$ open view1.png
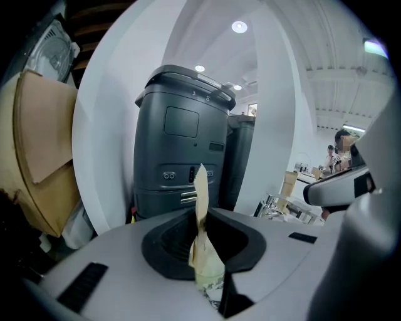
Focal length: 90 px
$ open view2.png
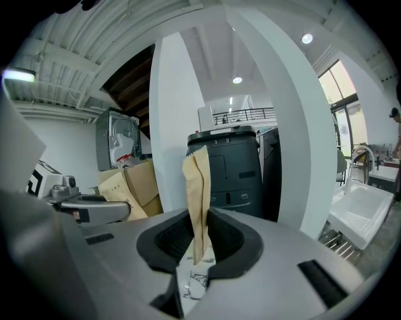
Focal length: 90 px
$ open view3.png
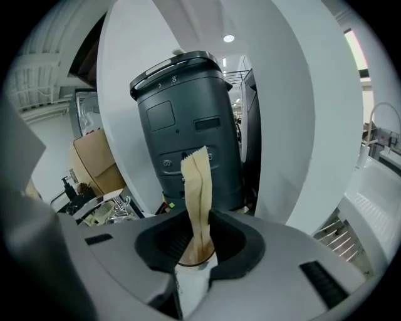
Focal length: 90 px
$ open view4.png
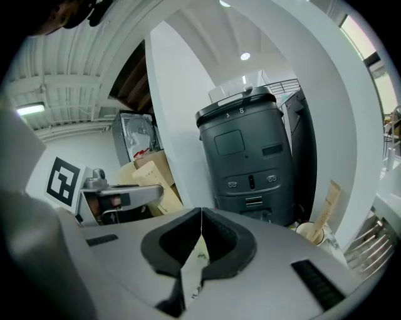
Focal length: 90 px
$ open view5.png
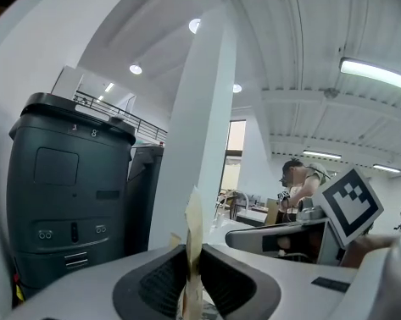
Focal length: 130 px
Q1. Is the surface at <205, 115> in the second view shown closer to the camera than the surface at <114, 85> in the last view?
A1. Yep

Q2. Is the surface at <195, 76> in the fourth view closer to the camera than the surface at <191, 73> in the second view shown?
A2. Yep

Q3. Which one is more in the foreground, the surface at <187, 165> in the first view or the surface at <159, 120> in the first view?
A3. surface at <159, 120> in the first view

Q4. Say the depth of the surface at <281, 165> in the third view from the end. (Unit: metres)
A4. 0.192

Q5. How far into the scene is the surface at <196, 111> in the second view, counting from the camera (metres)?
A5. 1.708

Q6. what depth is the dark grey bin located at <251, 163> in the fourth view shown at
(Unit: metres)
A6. 0.482

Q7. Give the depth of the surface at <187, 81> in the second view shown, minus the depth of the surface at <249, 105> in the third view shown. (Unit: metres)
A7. 0.735

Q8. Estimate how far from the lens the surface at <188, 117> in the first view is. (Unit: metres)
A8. 0.407

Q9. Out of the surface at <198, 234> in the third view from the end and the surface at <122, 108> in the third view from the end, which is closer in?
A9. surface at <198, 234> in the third view from the end

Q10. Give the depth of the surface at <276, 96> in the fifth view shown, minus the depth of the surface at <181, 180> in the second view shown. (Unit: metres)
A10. 1.078

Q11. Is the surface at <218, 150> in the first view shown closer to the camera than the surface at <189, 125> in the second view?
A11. Yep

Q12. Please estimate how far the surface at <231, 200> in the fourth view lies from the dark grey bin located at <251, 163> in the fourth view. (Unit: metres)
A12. 0.271

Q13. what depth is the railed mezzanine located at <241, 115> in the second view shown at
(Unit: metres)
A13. 5.019

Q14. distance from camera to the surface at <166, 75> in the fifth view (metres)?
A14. 4.742

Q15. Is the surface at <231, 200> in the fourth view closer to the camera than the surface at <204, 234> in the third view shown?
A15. Nope

